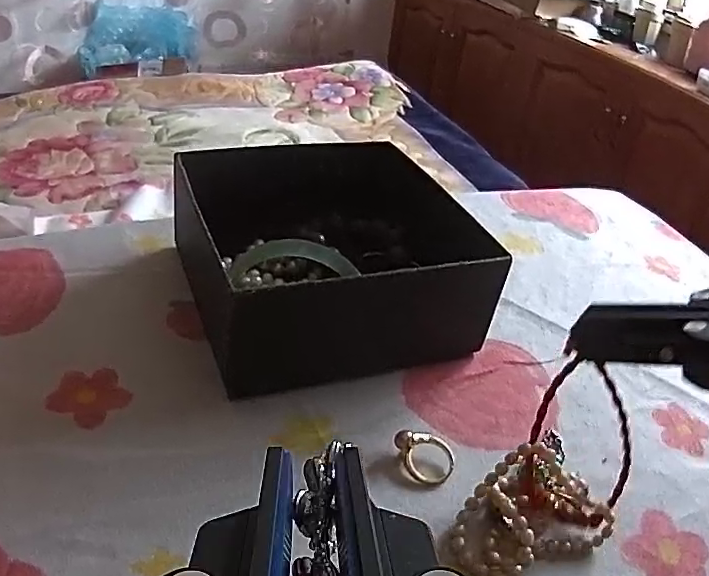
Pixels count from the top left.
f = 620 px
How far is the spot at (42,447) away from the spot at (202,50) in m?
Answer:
Around 2.040 meters
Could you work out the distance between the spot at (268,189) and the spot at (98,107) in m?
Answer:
Around 1.050 meters
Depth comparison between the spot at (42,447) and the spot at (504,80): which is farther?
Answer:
The spot at (504,80)
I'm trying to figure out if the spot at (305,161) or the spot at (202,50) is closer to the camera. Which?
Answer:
The spot at (305,161)
